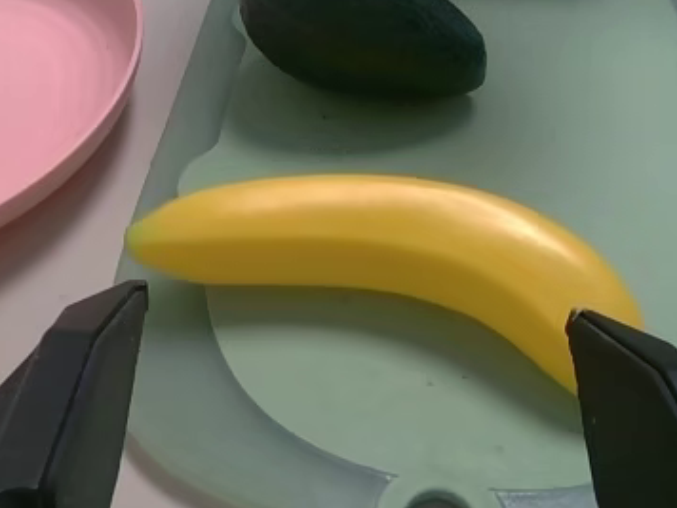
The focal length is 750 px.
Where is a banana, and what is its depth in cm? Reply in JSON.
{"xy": [400, 248], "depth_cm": 20.1}
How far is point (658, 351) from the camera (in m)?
0.10
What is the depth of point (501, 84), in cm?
27.7
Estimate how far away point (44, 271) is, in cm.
24.3
